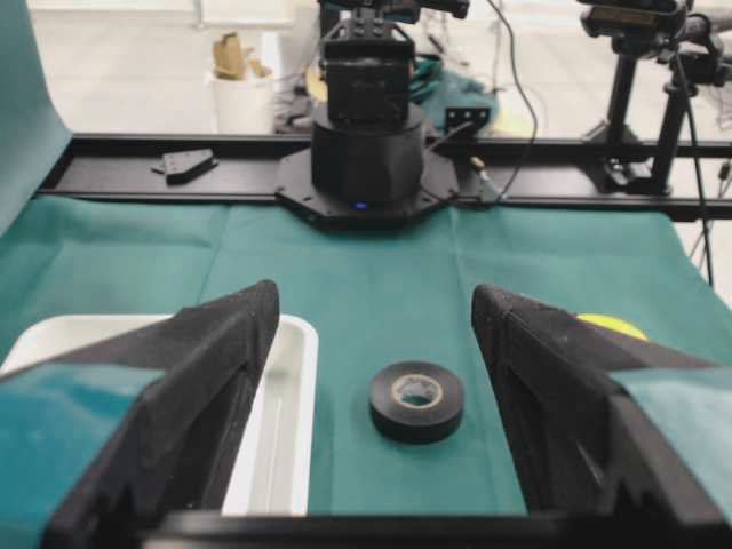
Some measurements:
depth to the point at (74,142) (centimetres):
97.8
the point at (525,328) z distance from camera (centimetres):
12.3
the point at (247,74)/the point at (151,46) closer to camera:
point at (247,74)
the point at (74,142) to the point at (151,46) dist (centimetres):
388.1
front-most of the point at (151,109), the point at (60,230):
point at (60,230)
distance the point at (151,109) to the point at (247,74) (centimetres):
64.5
